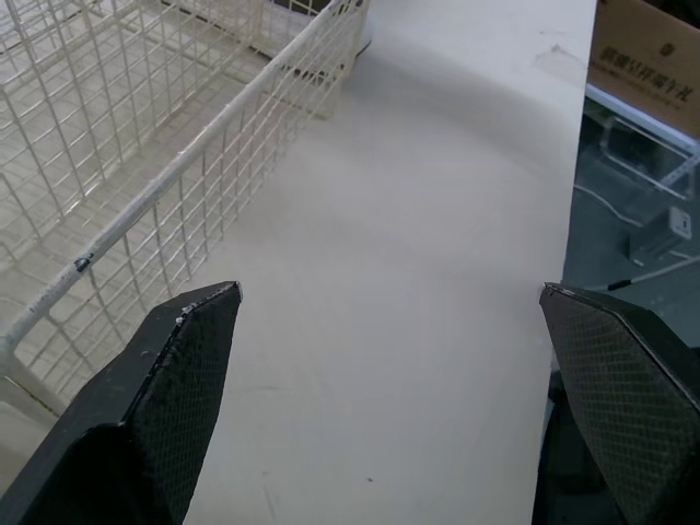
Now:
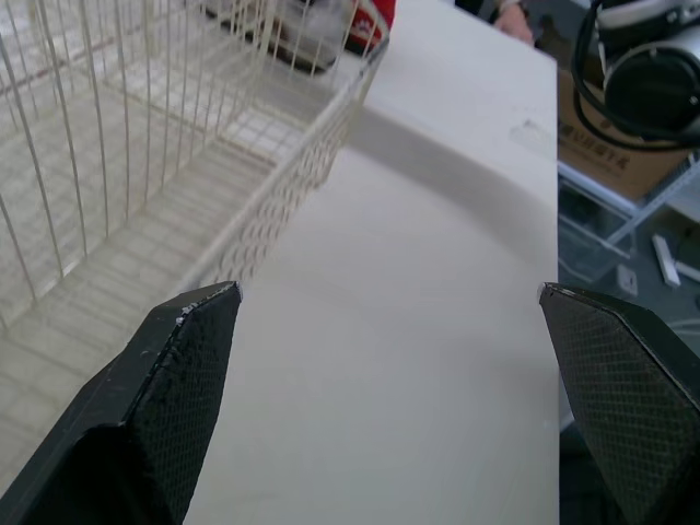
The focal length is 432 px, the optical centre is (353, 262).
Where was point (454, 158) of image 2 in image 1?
[469, 86]
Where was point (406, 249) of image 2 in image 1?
[408, 178]
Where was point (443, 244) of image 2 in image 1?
[448, 173]
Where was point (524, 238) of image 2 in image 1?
[538, 168]
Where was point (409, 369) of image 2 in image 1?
[402, 290]
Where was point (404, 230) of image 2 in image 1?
[408, 159]
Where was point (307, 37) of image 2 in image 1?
out of view
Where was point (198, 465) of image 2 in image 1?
on the gripper
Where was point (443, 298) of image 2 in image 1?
[443, 225]
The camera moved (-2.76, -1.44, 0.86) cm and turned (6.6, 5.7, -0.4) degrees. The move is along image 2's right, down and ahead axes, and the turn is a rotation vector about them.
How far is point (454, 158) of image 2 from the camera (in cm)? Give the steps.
Match in image 1: (469, 86)
Lens distortion: small
Without the rotation = (469, 86) rotated by (-6.6, -5.7, 0.4) degrees = (421, 145)
Shift in x = 421 − 454 = -33 px
Pixels from centre = 421 − 353 = 68 px
Depth = (focal length × move right − pixels from centre × move ahead) / shift = (432 × (-2.76) − 68 × 0.86) / (-33) = (-1192.32 − 58.48) / (-33) = -1250.8 / (-33) = 37.9 cm
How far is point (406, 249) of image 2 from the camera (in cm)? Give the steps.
Match in image 1: (408, 178)
Lens distortion: small
Without the rotation = (408, 178) rotated by (-6.6, -5.7, 0.4) degrees = (365, 229)
Shift in x = 365 − 406 = -41 px
Pixels from centre = 365 − 353 = 12 px
Depth = (focal length × move right − pixels from centre × move ahead) / shift = (432 × (-2.76) − 12 × 0.86) / (-41) = (-1192.32 − 10.32) / (-41) = -1202.64 / (-41) = 29.3 cm
